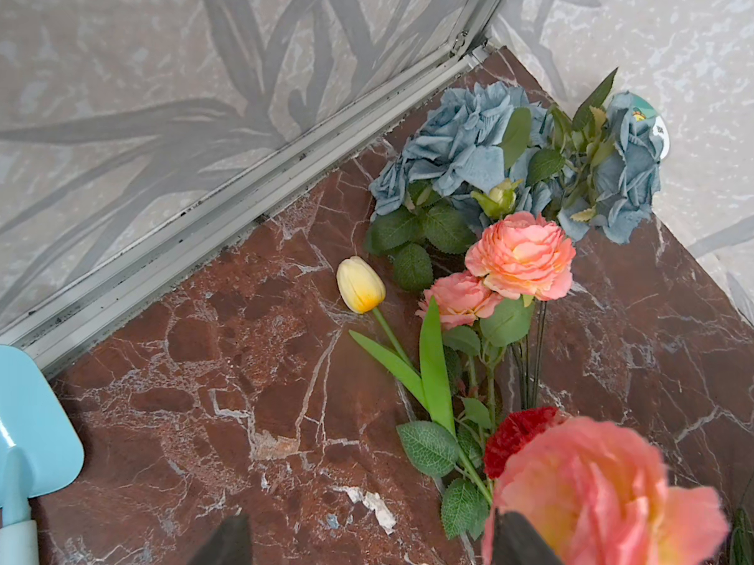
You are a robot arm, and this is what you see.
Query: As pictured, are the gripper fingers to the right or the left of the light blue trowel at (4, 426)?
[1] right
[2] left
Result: 1
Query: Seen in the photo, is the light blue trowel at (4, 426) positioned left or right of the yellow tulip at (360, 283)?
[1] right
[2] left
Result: 2
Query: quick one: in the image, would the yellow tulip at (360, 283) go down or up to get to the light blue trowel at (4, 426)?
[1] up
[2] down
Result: 2
